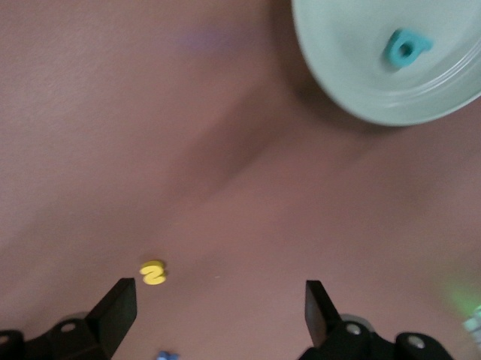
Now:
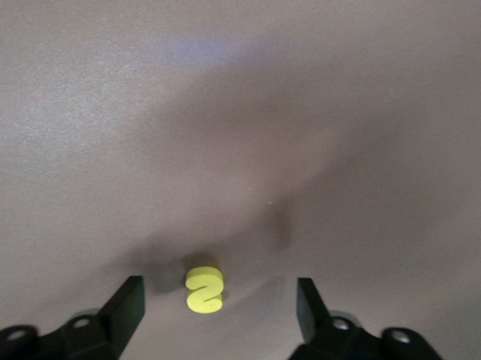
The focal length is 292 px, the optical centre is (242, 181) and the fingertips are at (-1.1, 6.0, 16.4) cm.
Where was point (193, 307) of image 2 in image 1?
[148, 282]
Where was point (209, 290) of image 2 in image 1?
[155, 273]
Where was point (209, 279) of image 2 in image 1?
[155, 267]
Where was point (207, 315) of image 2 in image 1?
[154, 286]
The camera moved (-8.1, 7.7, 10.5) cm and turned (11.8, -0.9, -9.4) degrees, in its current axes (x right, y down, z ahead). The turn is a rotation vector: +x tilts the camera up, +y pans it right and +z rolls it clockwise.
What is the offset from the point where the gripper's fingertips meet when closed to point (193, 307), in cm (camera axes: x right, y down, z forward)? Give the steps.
Match in image 1: (148, 282)
Lens distortion: small
With the camera's turn undone = (148, 282) rotated by (-11.8, 0.9, 9.4) degrees = (123, 336)
Disparity in x = 123 − 193 = -70 px
Pixels from centre = 123 − 242 = -119 px
Depth = (focal length × move right − pixels from centre × move ahead) / disparity = (292 × (-8.1) − (-119) × 10.5) / (-70) = (-2365.2 − (-1249.5)) / (-70) = -1115.7 / (-70) = 15.9 cm
Right of the camera = (x − centre x) × depth / focal length = (193 − 242) × 15.9 / 292 = -2.7 cm
Down from the camera = (y − centre y) × depth / focal length = (307 − 181) × 15.9 / 292 = 6.9 cm
Offset = (right, down, depth) − fingertips = (-2.7, 6.9, 15.9) − (-1.1, 6.0, 16.4) = (-1.6, 0.9, -0.5) cm
Would closing now pinch that exact spot? yes
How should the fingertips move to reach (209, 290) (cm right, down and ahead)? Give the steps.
Match in image 1: (155, 273)
Lens distortion: small
With the camera's turn undone = (155, 273) rotated by (-11.8, 0.9, 9.4) degrees = (132, 327)
Disparity in x = 132 − 209 = -77 px
Pixels from centre = 132 − 242 = -110 px
Depth = (focal length × move right − pixels from centre × move ahead) / disparity = (292 × (-8.1) − (-110) × 10.5) / (-77) = (-2365.2 − (-1155)) / (-77) = -1210.2 / (-77) = 15.7 cm
Right of the camera = (x − centre x) × depth / focal length = (209 − 242) × 15.7 / 292 = -1.8 cm
Down from the camera = (y − centre y) × depth / focal length = (290 − 181) × 15.7 / 292 = 5.9 cm
Offset = (right, down, depth) − fingertips = (-1.8, 5.9, 15.7) − (-1.1, 6.0, 16.4) = (-0.7, -0.1, -0.7) cm
Would closing now pinch that exact spot? yes
